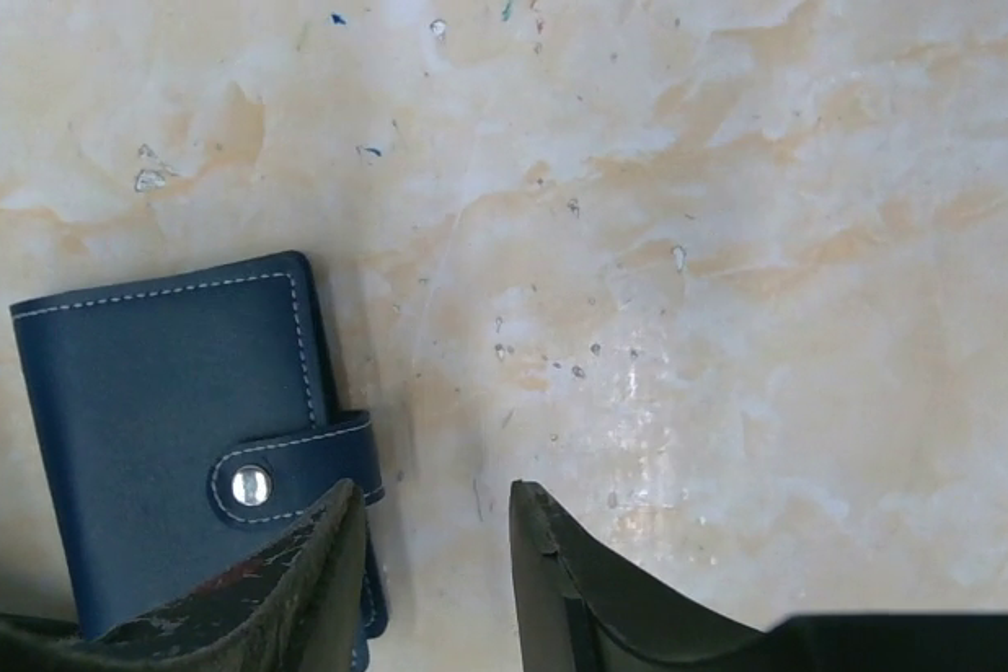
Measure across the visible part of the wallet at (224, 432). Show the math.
Physical size ~ 7.4 cm
Opposite edges: (47, 472), (338, 407)
Apparent size = sqrt((338 - 47)**2 + (472 - 407)**2) = 298 px
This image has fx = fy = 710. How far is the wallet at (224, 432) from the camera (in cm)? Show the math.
Distance = focal length * physical size / apparent size = 710 * 7.4 / 298 = 17.6 cm
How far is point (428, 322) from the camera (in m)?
0.185
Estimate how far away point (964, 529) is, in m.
0.189
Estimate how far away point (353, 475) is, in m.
0.171
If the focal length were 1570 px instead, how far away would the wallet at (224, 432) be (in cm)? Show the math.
Distance = focal length * physical size / apparent size = 1570 * 7.4 / 298 = 39.0 cm
